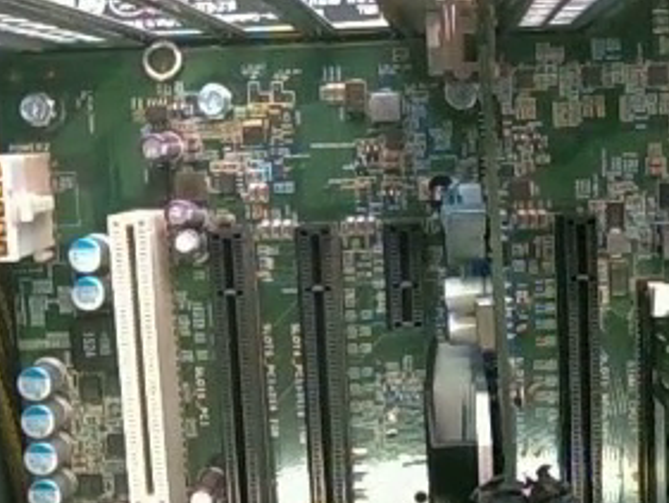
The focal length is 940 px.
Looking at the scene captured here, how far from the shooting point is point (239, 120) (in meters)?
0.227

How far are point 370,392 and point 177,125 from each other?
79mm

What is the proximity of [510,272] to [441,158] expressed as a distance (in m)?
0.032

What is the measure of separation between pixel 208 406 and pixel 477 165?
0.287 feet

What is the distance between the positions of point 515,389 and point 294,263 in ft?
0.201

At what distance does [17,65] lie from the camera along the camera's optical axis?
0.230m

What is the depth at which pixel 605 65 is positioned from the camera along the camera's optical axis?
0.702ft

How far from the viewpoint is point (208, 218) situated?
0.227 m

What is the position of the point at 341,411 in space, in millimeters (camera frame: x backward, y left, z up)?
(-232, -2, -39)

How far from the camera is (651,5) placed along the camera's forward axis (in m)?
0.211

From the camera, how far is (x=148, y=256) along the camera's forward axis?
22.3 cm

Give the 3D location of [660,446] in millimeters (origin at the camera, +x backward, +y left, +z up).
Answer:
(-222, -80, -48)

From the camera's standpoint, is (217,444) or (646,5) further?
(217,444)

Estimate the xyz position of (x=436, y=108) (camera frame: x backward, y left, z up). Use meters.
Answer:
(-0.221, -0.025, 0.034)

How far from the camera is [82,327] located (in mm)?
236

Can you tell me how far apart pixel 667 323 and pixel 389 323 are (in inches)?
2.59

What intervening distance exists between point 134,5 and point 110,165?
6.2cm

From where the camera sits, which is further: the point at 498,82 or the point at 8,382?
the point at 8,382

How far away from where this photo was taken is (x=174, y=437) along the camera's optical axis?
0.233 meters

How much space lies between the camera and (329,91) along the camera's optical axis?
22.3 cm
